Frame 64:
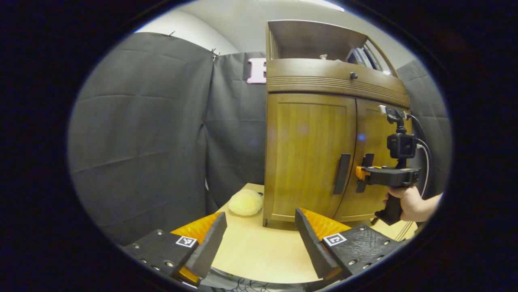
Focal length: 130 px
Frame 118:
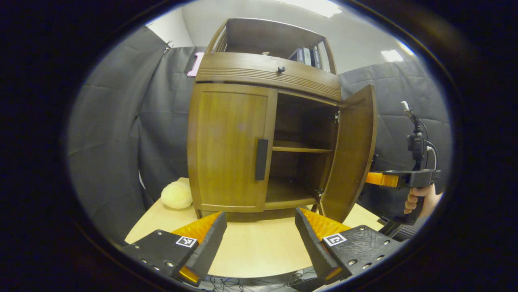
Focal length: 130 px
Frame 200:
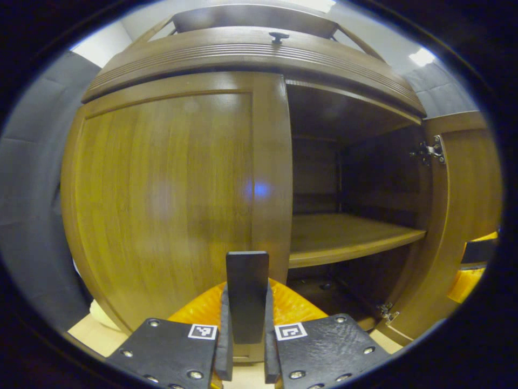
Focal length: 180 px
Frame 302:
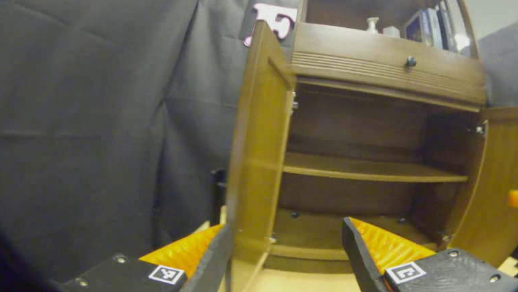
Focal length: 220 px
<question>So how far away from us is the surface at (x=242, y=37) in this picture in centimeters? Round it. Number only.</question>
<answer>98</answer>
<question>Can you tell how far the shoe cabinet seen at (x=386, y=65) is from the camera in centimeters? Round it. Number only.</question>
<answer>35</answer>
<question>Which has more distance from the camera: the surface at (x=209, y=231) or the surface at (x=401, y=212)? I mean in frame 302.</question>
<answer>surface at (x=401, y=212)</answer>
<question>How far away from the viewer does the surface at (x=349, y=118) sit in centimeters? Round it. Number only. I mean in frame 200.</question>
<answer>24</answer>
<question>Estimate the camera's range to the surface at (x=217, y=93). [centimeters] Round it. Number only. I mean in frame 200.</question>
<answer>13</answer>
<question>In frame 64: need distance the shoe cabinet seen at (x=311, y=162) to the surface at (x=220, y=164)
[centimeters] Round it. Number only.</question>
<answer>81</answer>
